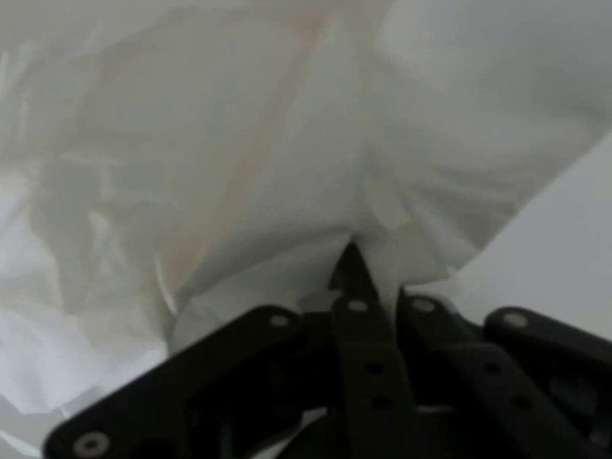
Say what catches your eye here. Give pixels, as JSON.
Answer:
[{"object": "thin white tissue", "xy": [66, 310]}]

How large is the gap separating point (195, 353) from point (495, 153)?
0.10 m

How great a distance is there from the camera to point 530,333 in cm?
12.0

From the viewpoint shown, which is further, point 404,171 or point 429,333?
point 404,171

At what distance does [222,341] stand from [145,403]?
0.074ft

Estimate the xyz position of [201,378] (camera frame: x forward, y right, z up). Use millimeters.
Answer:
(99, -19, -27)

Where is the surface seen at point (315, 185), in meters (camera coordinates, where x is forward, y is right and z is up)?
(0.161, 0.002, 0.013)

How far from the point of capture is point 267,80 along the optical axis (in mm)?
171

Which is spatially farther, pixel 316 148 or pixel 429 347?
pixel 316 148

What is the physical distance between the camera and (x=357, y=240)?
0.551ft

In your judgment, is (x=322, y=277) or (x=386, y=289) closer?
(x=386, y=289)

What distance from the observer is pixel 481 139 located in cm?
16.1

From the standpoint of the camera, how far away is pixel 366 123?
16.2 cm

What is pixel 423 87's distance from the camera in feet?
0.53

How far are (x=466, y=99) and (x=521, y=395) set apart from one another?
0.09 metres

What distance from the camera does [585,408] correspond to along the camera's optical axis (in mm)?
113

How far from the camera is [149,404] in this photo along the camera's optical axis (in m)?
0.09

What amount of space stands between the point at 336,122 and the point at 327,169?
0.044 ft
